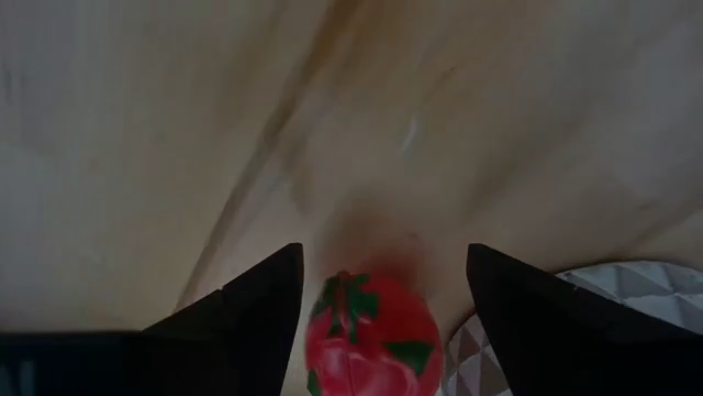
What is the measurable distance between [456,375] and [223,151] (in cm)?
13.1

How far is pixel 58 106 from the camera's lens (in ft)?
0.299

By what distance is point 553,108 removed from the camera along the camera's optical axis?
0.329 feet

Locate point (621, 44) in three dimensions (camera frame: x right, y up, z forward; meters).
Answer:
(0.069, 0.040, 0.090)

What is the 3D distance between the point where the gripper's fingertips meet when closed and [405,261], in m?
0.030

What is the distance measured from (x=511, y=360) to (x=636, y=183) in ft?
0.269

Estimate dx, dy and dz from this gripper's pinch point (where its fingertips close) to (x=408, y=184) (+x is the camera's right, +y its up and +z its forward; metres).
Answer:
(0.007, 0.025, 0.005)

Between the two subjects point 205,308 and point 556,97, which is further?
point 556,97

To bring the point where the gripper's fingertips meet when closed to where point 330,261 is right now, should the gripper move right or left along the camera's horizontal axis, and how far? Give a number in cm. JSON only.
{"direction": "left", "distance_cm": 1.9}

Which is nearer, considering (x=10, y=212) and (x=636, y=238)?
(x=10, y=212)

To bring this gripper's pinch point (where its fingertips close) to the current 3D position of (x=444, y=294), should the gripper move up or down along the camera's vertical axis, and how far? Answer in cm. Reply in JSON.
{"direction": "down", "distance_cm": 2.1}

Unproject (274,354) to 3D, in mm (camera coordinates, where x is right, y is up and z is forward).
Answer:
(-18, -35, 80)

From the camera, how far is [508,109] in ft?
0.327

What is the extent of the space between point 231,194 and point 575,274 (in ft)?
0.436

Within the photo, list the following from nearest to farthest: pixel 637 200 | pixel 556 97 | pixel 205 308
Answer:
1. pixel 205 308
2. pixel 556 97
3. pixel 637 200

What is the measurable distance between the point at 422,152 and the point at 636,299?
9.4cm

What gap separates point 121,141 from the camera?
9.9 cm

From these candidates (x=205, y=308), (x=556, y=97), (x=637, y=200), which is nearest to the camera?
(x=205, y=308)

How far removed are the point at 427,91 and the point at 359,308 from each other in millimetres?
66

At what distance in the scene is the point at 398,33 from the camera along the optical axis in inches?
3.36

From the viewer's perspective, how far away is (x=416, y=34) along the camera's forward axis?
86 millimetres

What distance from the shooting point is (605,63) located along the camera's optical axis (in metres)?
0.093

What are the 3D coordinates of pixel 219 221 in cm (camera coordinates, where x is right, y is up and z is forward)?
(-4.5, -0.7, 11.9)

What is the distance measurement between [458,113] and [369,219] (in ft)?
0.149

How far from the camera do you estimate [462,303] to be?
0.156 meters

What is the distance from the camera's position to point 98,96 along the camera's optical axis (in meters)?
0.090

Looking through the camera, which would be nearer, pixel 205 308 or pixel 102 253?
pixel 205 308
